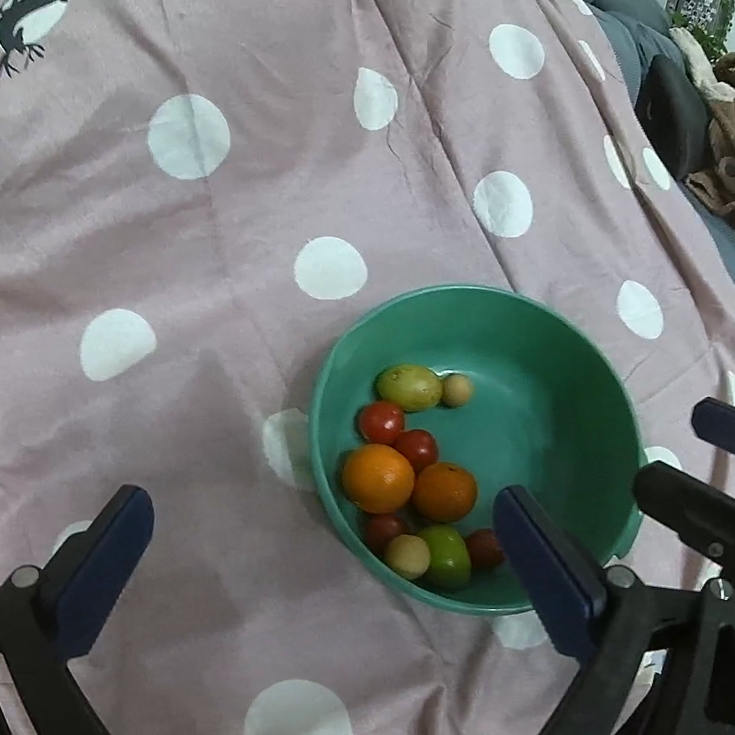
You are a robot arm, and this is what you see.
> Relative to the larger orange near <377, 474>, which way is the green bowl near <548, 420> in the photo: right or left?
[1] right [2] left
1
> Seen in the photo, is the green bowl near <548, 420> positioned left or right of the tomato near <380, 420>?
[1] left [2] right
2
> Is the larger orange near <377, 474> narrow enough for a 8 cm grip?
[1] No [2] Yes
2
